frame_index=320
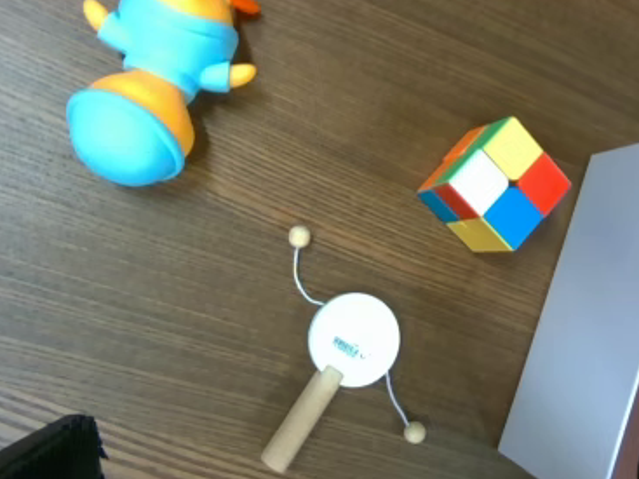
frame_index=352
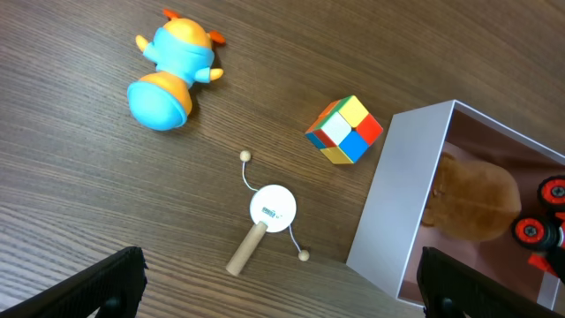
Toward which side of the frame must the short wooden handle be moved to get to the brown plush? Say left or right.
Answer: Right.
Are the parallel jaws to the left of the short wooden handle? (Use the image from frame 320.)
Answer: No.
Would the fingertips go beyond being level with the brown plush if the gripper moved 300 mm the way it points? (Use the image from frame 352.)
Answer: Yes.
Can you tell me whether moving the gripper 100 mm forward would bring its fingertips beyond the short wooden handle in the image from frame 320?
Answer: No.
